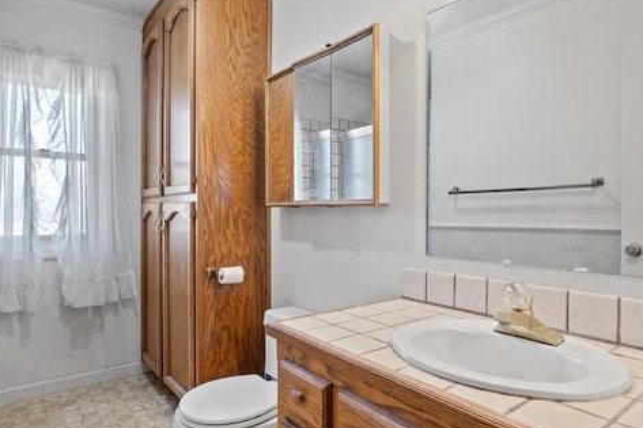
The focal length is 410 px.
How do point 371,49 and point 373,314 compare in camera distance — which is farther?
point 371,49

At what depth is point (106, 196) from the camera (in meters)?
2.59

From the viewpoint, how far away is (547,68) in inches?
42.8

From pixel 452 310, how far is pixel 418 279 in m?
0.17

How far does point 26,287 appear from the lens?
7.86 feet

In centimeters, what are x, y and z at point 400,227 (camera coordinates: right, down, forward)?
(29, 5, 148)

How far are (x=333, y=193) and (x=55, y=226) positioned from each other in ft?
5.96

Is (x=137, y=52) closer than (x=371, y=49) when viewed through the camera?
No

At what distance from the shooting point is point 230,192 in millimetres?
2088

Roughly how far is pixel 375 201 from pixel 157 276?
1.68 metres

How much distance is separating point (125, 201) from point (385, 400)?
98.6 inches

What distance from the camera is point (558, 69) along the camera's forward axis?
1.06m

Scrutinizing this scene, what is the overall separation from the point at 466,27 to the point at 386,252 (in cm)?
80

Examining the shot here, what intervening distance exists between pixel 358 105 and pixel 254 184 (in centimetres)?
83

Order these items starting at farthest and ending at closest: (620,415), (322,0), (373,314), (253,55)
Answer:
(253,55)
(322,0)
(373,314)
(620,415)

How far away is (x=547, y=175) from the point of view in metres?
1.08

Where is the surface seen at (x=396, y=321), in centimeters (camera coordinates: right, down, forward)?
(21, 30, 113)

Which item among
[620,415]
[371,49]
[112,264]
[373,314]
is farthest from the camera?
[112,264]

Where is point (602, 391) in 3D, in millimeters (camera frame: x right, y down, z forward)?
(449, 284, 646)

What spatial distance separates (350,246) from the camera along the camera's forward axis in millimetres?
1713

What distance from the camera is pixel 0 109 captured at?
7.62 feet

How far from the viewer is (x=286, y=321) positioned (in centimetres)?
112

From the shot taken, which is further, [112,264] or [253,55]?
[112,264]
